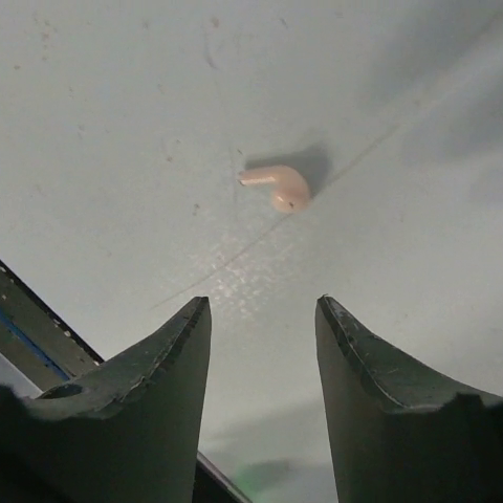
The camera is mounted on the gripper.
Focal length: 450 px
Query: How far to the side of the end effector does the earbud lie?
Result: 11 mm right
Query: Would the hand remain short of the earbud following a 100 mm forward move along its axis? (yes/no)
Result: no
